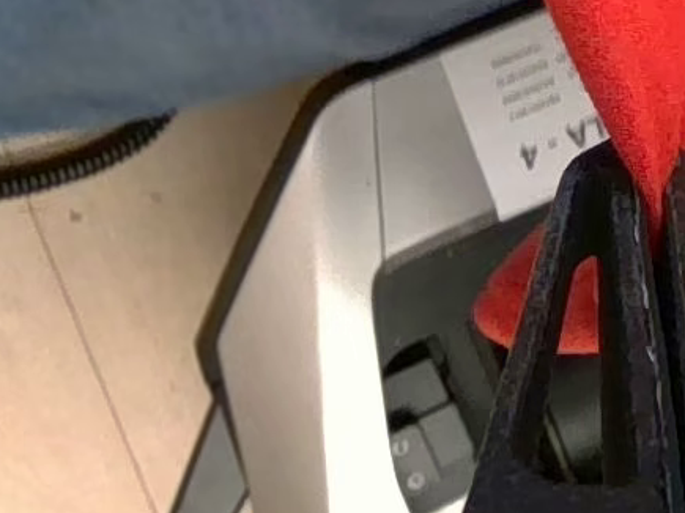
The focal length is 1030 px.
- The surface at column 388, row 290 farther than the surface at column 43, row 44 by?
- Around 32.1 centimetres.
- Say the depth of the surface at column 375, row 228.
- Around 53.6 centimetres.
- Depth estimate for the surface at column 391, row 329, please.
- Around 56.5 centimetres.
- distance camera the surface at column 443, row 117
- Around 51.8 centimetres.
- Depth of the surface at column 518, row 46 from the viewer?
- Around 50.9 centimetres.
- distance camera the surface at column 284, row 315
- Around 55.4 centimetres.
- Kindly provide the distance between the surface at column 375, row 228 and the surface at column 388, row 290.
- Around 3.8 centimetres.
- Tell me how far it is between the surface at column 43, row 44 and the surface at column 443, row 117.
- Around 30.8 centimetres.
